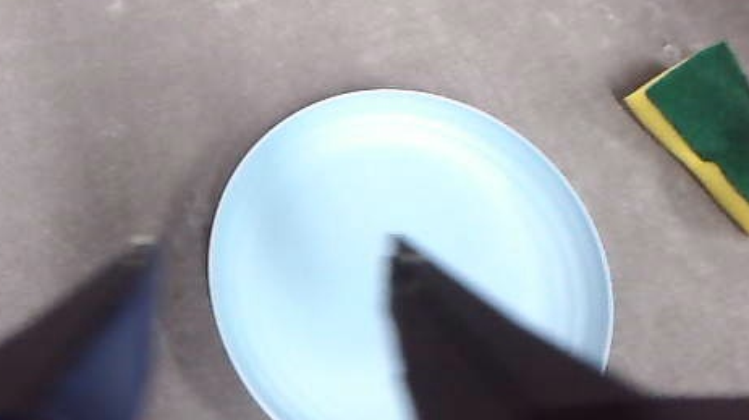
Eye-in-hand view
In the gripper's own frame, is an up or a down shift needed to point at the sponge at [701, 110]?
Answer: down
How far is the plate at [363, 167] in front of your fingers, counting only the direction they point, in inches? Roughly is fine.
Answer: 10
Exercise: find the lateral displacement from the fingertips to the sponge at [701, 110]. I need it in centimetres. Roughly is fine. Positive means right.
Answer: 25
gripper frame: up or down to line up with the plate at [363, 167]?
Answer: down
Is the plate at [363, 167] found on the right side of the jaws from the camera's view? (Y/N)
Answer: Y
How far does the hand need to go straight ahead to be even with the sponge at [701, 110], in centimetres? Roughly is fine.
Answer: 28
